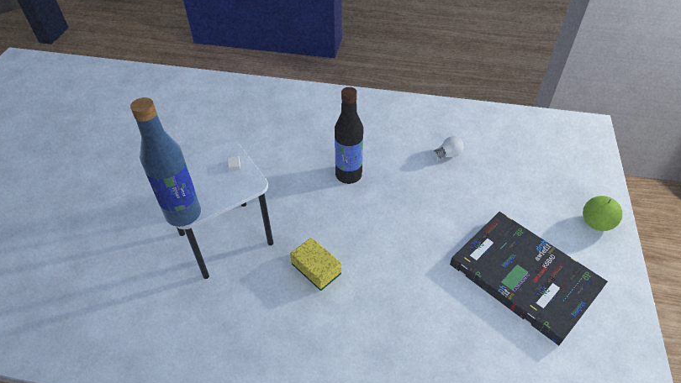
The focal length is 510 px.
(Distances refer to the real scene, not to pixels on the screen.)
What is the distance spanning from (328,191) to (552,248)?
468 mm

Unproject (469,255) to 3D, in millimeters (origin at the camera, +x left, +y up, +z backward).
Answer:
(-246, -122, -974)

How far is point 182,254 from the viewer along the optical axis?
39.81 inches

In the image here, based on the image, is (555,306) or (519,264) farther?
(519,264)

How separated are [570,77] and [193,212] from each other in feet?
5.356

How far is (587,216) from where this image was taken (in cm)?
102.0

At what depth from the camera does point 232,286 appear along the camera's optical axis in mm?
963

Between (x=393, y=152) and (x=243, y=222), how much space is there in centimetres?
38.5

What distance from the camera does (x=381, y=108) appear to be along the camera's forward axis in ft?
4.266

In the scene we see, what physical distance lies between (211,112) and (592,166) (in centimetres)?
92.2

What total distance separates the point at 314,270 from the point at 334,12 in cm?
199.6

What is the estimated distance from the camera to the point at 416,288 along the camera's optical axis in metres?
0.957

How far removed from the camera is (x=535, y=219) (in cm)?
106.1

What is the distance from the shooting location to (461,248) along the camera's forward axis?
1.016 m

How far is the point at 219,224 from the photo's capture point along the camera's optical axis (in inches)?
41.73

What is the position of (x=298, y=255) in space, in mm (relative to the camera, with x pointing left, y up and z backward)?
(78, -121, -963)

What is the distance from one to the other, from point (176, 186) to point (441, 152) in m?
0.611

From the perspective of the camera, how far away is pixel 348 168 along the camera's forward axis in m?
1.094

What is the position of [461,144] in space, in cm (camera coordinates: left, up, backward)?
(-27.5, 10.6, -115.5)
